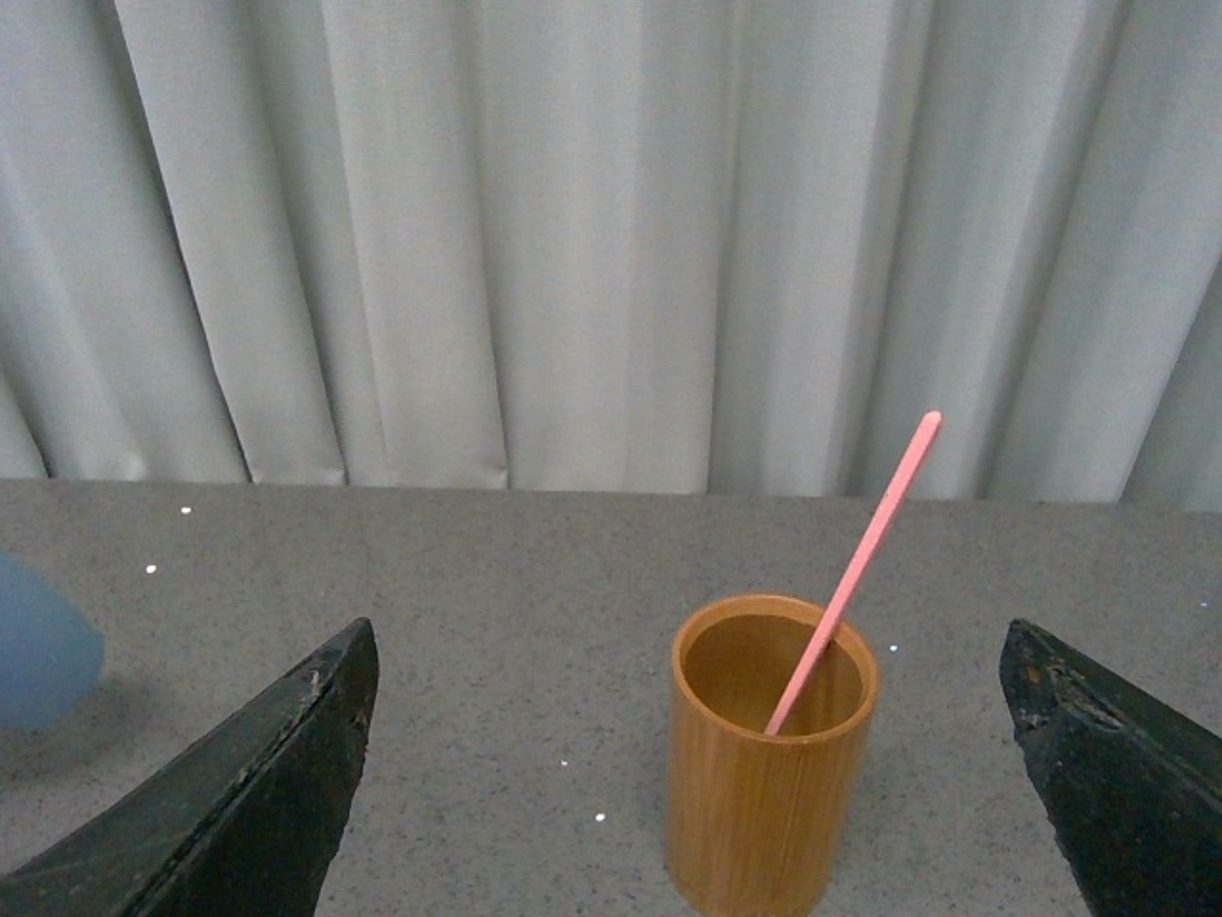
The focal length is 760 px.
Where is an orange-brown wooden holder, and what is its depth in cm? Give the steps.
Position in the image: (757, 803)
Endpoints: (671, 753), (859, 760)
Span in the image = √((859 - 671)² + (760 - 753)²) = 188 px
Actual span ≈ 7.5 cm
Depth = focal length · actual span / span in the image = 760 · 7.5 / 188 = 30.3 cm
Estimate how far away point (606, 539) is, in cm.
58.8
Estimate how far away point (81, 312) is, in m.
0.580
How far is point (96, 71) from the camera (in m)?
0.494
